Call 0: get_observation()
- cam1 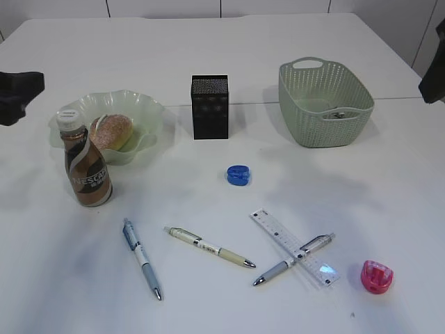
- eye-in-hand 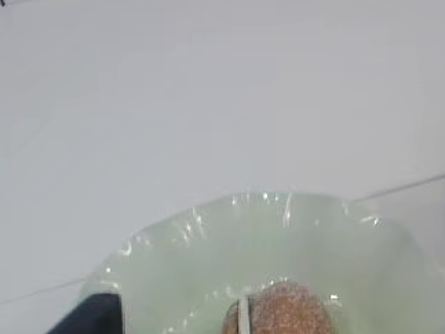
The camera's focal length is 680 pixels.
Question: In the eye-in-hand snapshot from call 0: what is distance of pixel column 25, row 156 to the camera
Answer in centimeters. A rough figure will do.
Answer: Roughly 65 cm.

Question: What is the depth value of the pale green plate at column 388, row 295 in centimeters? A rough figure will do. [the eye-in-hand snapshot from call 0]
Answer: Roughly 41 cm.

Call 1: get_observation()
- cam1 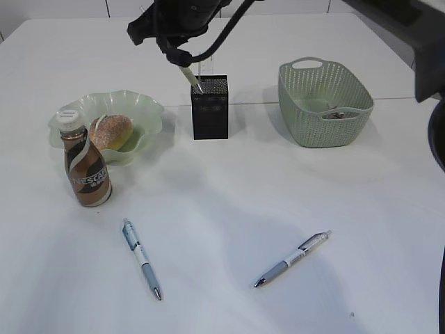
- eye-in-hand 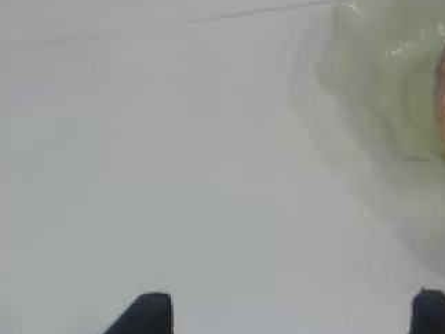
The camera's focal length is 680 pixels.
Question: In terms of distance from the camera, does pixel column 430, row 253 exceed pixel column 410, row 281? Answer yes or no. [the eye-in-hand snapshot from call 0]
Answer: Yes.

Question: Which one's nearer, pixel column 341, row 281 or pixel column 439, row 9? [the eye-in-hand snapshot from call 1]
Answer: Pixel column 341, row 281.

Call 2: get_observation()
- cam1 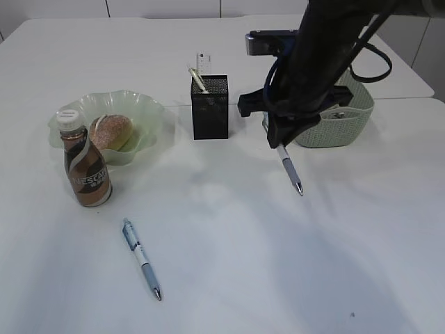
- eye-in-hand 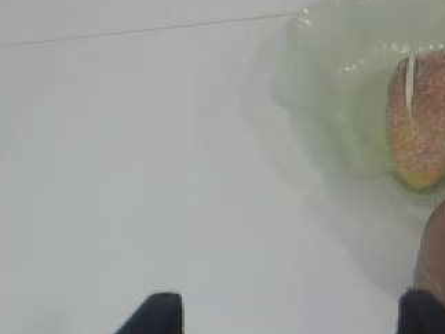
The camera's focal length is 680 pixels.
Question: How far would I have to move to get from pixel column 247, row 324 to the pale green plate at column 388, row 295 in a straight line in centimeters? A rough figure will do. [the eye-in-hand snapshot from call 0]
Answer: Roughly 10 cm.

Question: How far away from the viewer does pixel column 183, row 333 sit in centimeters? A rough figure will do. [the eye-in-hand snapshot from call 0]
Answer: Roughly 43 cm.

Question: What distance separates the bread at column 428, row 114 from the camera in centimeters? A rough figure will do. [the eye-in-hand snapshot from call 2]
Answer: Roughly 45 cm.

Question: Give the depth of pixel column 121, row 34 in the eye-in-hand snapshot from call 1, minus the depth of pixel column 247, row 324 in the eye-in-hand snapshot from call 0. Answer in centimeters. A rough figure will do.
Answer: 28 cm.

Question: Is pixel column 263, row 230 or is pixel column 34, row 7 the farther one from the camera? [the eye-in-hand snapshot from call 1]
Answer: Pixel column 34, row 7.

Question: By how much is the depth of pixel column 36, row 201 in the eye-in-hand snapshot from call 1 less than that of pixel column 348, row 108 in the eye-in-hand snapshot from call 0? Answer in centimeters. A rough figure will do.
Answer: 9 cm.

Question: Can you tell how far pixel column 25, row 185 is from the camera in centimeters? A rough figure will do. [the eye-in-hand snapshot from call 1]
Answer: Roughly 56 cm.

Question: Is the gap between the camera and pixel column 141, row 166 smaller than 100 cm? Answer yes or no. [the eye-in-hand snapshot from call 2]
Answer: Yes.

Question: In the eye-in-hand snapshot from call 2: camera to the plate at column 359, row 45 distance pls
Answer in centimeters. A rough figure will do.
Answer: Roughly 55 cm.

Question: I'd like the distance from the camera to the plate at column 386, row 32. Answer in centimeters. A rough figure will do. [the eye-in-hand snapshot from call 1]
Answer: Roughly 54 cm.

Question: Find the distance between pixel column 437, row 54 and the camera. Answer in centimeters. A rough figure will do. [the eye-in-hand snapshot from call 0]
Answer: Roughly 70 cm.

